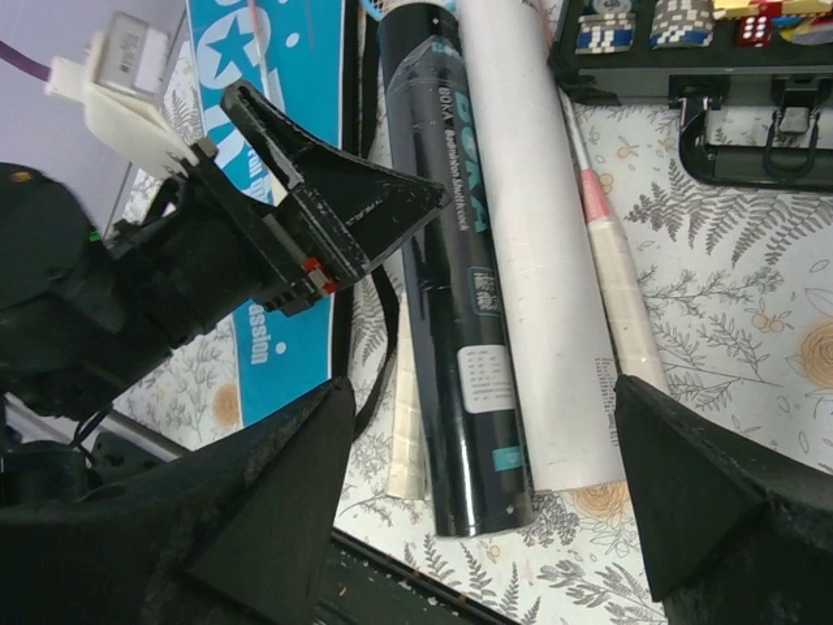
> For alignment with the gripper, which side of the frame should the white tube at (562, 354) be shifted toward?
left
> Toward the white tube at (562, 354), how far does the black tube at (458, 328) need to go in each camera direction: left/right, up/down, forward/back? Measure in cm. Positive means right and up and forward.
(6.6, -1.6, -3.0)
